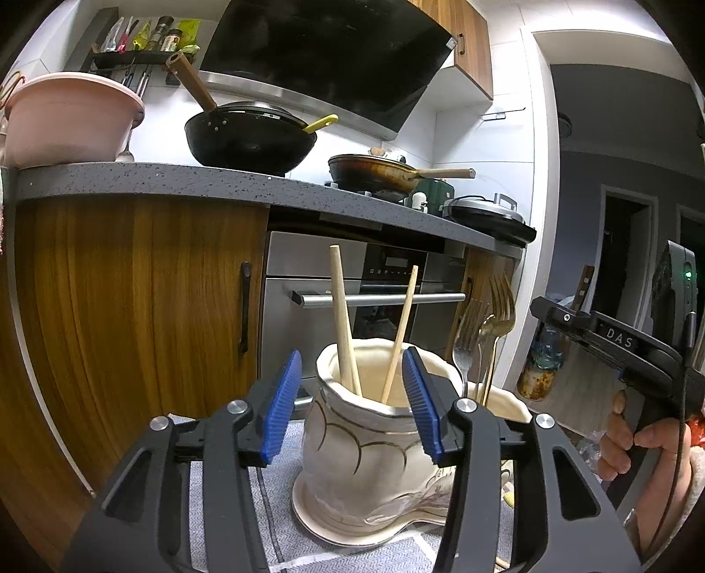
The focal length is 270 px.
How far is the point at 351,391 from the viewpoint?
0.414ft

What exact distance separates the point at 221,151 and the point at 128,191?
1.039 ft

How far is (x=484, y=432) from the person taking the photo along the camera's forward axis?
0.215ft

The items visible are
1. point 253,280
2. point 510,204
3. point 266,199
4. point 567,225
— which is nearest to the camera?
point 266,199

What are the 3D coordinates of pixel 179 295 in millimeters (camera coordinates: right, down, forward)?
(-259, 10, 355)

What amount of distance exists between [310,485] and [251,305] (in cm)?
32.7

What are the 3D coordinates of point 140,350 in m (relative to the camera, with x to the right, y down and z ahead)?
(-0.332, 0.098, 0.330)

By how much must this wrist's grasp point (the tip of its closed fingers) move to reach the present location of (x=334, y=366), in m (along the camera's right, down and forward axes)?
(-0.008, 0.010, 0.021)

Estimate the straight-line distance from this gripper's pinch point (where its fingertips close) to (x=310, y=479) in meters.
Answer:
0.088

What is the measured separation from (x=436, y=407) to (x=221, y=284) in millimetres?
388

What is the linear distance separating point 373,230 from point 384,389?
0.423 meters

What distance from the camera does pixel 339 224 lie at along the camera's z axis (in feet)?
1.664

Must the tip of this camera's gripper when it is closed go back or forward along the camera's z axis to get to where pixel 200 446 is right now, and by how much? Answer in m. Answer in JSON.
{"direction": "back", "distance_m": 0.068}

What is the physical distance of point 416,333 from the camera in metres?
0.703

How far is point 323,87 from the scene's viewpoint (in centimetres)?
82.5

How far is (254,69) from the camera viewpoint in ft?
2.203

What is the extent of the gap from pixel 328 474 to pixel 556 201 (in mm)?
1412

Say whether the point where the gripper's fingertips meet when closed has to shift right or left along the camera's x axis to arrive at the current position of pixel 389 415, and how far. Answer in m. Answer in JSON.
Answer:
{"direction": "right", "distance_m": 0.018}

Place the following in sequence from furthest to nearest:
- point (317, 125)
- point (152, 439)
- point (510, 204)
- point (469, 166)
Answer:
point (469, 166), point (510, 204), point (317, 125), point (152, 439)

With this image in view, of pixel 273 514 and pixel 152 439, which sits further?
pixel 273 514

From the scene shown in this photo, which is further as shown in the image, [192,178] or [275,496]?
[192,178]

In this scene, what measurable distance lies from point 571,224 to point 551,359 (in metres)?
2.447

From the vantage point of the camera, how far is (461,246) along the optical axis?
2.534 ft

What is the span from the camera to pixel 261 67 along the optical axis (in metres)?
0.673

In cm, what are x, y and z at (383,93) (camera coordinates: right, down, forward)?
(14.1, -81.7, 91.6)

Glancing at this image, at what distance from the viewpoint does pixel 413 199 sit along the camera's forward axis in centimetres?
114.5

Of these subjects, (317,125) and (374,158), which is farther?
(374,158)
